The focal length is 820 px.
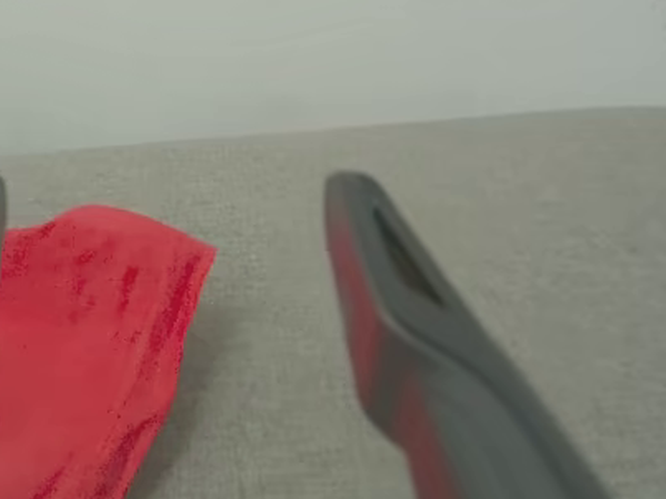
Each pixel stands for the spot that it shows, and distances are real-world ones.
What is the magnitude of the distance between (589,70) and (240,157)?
33.0 centimetres

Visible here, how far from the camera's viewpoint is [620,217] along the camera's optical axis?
1.211ft

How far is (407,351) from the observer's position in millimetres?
85

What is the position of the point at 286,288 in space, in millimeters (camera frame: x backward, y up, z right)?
(-311, -14, -18)

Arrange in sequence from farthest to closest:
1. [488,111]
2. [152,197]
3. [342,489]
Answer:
1. [488,111]
2. [152,197]
3. [342,489]

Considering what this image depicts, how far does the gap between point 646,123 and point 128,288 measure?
12.57 inches

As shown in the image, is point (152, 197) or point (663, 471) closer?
point (663, 471)

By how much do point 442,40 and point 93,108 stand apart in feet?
0.844

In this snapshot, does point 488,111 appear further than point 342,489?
Yes

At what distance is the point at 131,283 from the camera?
25.1 centimetres

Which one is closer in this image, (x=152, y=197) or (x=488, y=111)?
(x=152, y=197)

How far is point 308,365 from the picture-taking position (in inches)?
10.96

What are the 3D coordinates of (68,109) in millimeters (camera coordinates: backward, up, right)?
(-570, 102, -194)

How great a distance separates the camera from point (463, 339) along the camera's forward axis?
0.084 metres

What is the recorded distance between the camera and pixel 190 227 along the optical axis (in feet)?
1.127

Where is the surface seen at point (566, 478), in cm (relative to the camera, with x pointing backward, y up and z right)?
(-7.4, -1.8, 1.9)

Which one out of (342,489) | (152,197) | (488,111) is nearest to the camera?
(342,489)

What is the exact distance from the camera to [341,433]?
0.841 ft

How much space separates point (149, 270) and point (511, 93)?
17.20 inches

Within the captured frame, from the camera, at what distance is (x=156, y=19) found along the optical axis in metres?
0.544

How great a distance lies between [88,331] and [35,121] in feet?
1.229

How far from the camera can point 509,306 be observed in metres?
0.313

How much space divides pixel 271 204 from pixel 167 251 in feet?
0.379
